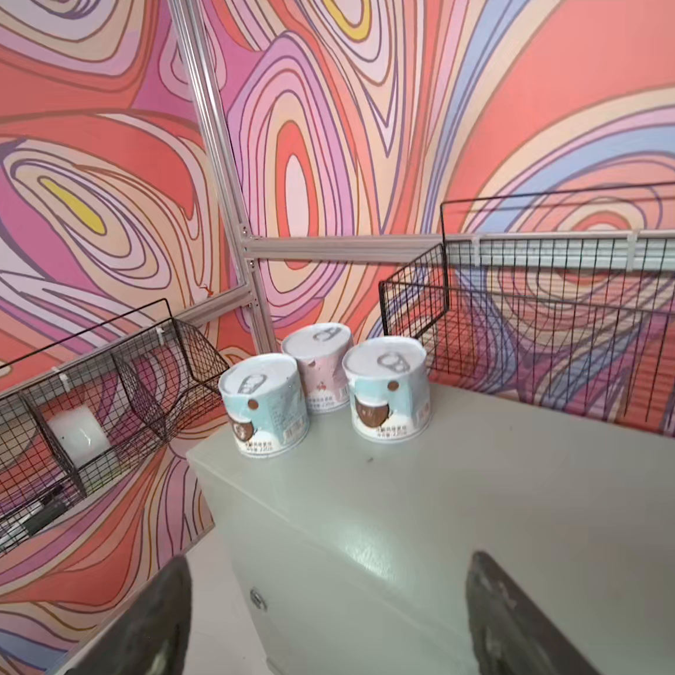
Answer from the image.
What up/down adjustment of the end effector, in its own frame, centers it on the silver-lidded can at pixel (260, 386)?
down: 9.8 cm
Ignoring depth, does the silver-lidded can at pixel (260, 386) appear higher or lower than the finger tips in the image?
higher
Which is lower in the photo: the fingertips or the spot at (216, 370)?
the fingertips
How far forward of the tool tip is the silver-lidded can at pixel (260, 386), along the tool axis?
23.9 cm
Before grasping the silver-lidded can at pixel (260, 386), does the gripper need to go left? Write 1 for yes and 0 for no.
1
